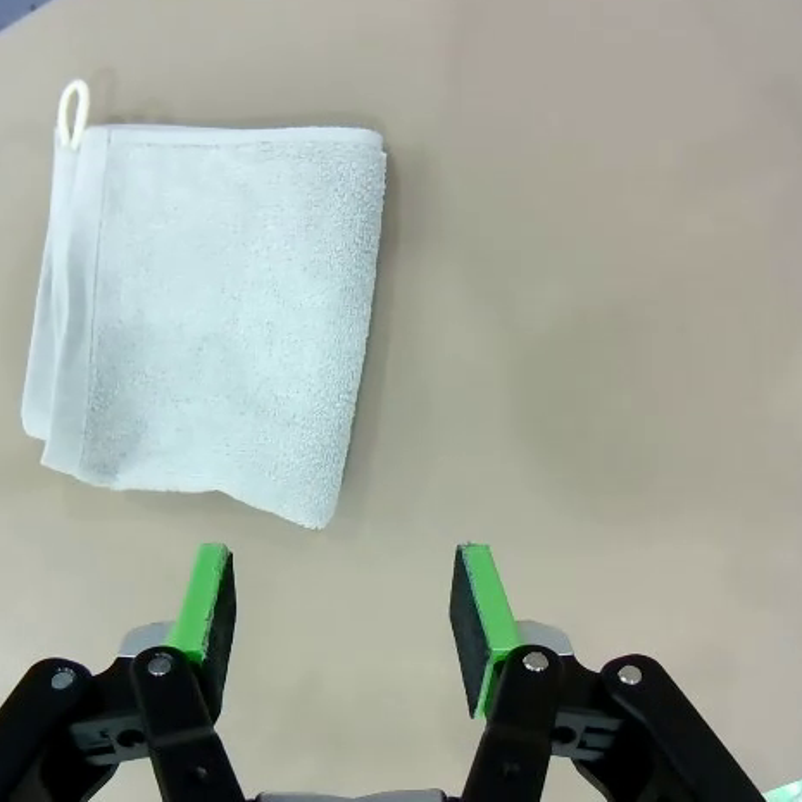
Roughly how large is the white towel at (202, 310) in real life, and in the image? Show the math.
Physical size ≈ 17.9 cm
Edge pixels: (179, 490), (226, 129)
Apparent size = √((226 − 179)² + (490 − 129)²) = 364 px
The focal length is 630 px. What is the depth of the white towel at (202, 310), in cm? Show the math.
Depth = focal length × physical size ÷ apparent size = 630 × 17.9 ÷ 364 = 31.0 cm
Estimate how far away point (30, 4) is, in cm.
120.3
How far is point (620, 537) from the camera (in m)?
0.284
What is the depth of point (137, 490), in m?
0.343
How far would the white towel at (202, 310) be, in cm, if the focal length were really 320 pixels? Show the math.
Depth = focal length × physical size ÷ apparent size = 320 × 17.9 ÷ 364 = 15.7 cm
